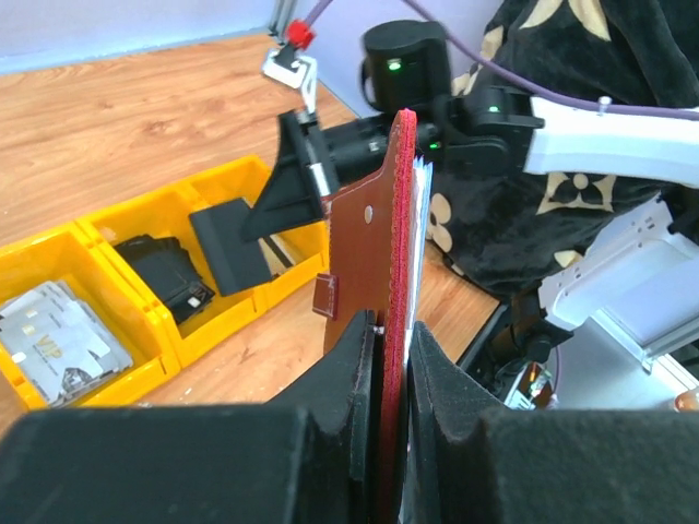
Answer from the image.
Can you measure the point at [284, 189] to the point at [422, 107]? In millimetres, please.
They're about 144 mm apart.
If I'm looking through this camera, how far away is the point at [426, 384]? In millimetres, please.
The camera is 88 mm from the point at [426, 384].
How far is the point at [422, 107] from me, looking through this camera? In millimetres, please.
It's about 401 mm away.
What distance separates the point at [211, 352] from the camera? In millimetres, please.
554 mm, roughly.
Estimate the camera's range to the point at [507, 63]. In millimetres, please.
It's 629 mm away.
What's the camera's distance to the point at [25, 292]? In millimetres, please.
Close to 504 mm.
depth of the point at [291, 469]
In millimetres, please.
I'd estimate 33 mm.
